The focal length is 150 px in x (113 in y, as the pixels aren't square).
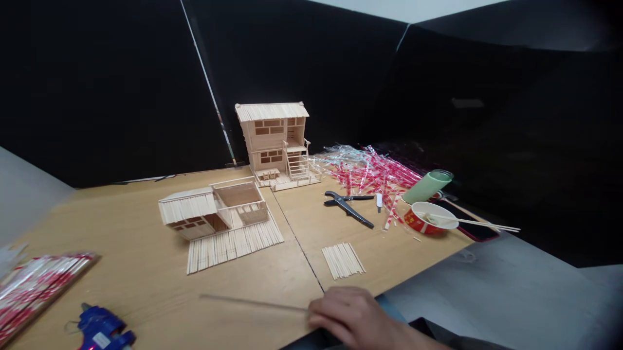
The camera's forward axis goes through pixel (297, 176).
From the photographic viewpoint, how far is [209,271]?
32.7cm

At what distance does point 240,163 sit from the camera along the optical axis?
0.672m

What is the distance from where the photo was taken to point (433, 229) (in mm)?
407

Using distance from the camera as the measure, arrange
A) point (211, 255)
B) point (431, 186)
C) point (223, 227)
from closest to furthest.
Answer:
point (211, 255) → point (223, 227) → point (431, 186)

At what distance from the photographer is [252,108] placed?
44.0 centimetres

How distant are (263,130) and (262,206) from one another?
0.304m

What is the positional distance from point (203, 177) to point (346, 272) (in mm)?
621

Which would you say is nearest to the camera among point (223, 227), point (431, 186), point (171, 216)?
point (171, 216)

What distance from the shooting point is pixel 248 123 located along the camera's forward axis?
1.449 feet

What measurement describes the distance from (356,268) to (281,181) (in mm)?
400

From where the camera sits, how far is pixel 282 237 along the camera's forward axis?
39.7 cm

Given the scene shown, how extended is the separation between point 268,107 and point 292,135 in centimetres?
18.9

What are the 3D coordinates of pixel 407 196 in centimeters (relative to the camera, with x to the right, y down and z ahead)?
(37.9, 9.1, 53.0)

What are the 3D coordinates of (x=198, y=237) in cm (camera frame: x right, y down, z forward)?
(-24.9, 20.3, 38.7)

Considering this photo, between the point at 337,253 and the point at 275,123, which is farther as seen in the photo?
the point at 275,123

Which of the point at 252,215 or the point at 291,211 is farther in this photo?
the point at 291,211

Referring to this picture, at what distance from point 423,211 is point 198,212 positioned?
22.63 inches

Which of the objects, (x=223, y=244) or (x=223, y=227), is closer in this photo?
(x=223, y=244)

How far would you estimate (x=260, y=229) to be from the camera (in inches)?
16.28

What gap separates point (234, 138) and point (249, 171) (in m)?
0.182

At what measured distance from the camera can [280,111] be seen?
0.462 m

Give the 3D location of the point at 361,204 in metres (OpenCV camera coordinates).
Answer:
(0.214, 0.119, 0.512)

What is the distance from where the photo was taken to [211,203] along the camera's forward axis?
339 mm
